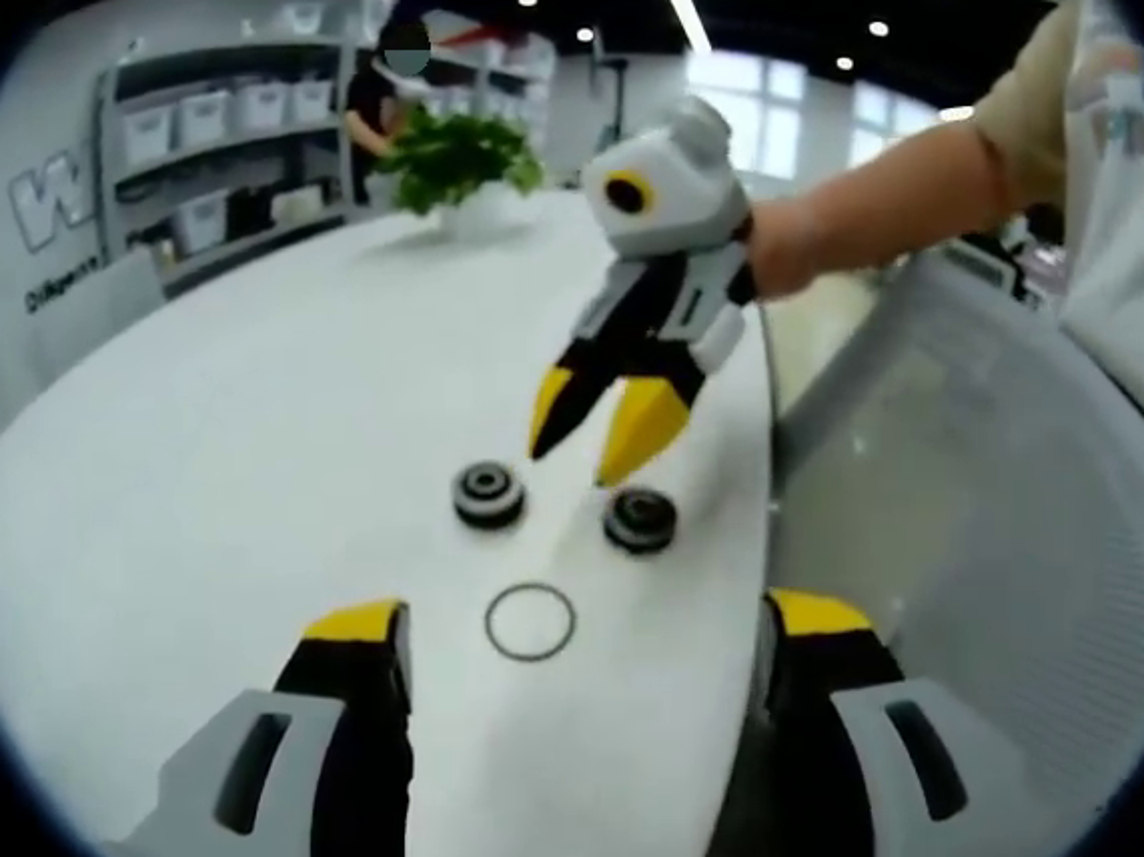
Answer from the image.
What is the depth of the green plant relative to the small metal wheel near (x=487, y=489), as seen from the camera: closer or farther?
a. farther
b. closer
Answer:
a.
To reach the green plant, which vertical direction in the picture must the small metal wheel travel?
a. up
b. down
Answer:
a.
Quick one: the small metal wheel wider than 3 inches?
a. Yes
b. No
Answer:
b.
